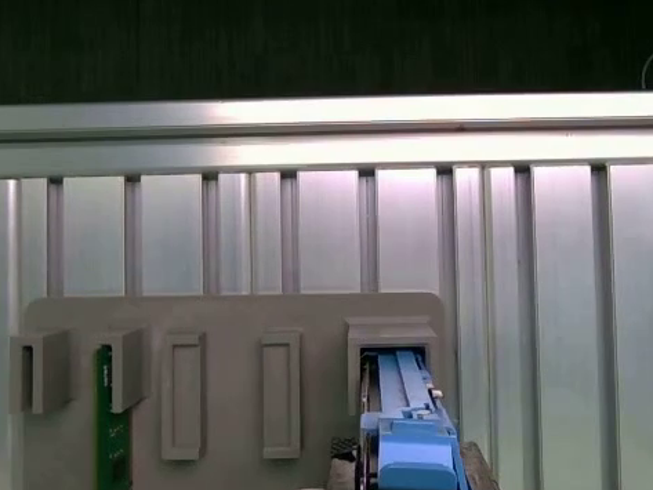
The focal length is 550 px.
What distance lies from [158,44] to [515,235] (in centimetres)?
99.1

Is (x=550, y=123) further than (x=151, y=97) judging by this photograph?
No

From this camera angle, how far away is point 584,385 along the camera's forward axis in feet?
0.884

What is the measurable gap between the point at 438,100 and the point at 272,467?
198 mm

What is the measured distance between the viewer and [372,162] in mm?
274

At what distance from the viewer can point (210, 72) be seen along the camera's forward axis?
1.072 m

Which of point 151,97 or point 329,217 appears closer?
point 329,217

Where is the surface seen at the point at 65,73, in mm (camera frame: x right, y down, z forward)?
(-511, -337, 1097)

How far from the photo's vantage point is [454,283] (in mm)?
273

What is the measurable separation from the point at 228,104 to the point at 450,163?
0.116 meters

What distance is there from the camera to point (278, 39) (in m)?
1.062

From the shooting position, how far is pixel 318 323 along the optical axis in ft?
0.876

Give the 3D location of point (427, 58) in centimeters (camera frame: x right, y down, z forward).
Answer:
(19.8, -36.6, 104.6)

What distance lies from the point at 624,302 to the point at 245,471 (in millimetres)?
206

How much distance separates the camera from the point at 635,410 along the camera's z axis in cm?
26.8

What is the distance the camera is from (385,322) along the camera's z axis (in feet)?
0.857

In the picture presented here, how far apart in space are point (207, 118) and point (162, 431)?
153 millimetres

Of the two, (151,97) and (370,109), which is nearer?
(370,109)

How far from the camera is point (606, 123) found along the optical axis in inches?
10.50

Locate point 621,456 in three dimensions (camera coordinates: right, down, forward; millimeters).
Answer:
(150, 108, 269)

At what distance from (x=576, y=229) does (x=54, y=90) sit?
3.615 feet

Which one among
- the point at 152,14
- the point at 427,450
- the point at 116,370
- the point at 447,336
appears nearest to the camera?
the point at 427,450

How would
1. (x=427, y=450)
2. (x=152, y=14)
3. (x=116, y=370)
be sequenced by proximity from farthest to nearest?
(x=152, y=14) > (x=116, y=370) > (x=427, y=450)
